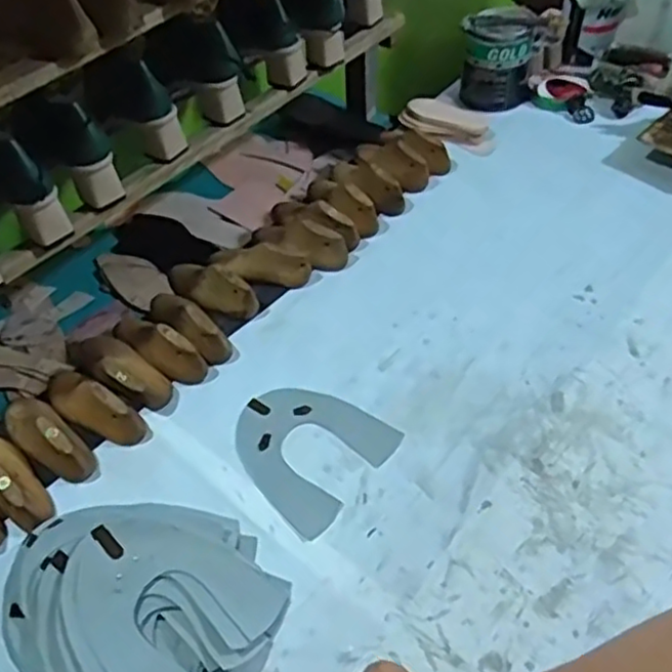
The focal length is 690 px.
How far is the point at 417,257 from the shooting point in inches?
37.24

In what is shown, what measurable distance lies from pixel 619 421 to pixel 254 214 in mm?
736

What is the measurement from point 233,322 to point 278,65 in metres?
0.417

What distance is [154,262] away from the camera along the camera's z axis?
114.9cm

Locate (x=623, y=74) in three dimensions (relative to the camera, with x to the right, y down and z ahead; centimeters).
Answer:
(47.5, -43.2, 114.0)

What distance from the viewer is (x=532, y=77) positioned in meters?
1.187

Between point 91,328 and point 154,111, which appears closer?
point 154,111

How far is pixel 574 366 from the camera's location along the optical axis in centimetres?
80.3

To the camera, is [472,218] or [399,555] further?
[472,218]

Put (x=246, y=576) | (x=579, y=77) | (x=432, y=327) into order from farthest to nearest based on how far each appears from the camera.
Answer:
1. (x=579, y=77)
2. (x=432, y=327)
3. (x=246, y=576)

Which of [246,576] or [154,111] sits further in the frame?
[154,111]

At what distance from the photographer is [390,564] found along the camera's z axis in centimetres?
66.3

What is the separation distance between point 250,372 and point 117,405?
16.0cm

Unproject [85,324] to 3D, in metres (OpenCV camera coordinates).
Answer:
(-0.395, -0.019, 1.089)

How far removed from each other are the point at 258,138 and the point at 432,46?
697 mm

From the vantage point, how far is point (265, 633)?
61.9cm

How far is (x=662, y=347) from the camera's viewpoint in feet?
2.682

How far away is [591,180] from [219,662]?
855mm

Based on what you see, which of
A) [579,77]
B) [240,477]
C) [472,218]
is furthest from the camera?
[579,77]

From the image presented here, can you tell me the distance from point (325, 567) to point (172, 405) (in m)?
0.262

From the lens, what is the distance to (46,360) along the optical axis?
3.381 feet

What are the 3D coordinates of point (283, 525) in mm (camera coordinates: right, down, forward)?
(-53, 191, 695)

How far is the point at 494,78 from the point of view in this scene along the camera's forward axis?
1125 mm
